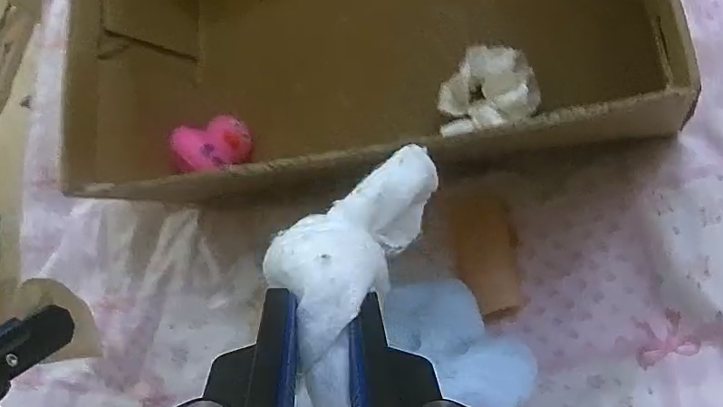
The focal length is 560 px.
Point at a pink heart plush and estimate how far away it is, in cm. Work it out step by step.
Pixel: (211, 141)
Opposite edges: (171, 155), (250, 135)
Span in the image = √((250 − 171)² + (155 − 135)²) = 81 px
True span ≈ 4.7 cm
Distance from the camera = focal length × true span ÷ span in the image = 560 × 4.7 ÷ 81 = 32.5 cm
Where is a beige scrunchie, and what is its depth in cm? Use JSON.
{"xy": [491, 82], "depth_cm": 21.4}
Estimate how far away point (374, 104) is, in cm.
28.4
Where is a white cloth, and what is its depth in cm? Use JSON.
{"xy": [353, 237], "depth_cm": 13.0}
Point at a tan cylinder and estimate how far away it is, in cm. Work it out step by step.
Pixel: (486, 255)
Opposite edges: (453, 260), (518, 243)
Span in the image = √((518 − 453)² + (260 − 243)²) = 67 px
True span ≈ 2.8 cm
Distance from the camera = focal length × true span ÷ span in the image = 560 × 2.8 ÷ 67 = 23.4 cm
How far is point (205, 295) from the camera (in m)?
0.300
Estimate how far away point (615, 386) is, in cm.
16.8
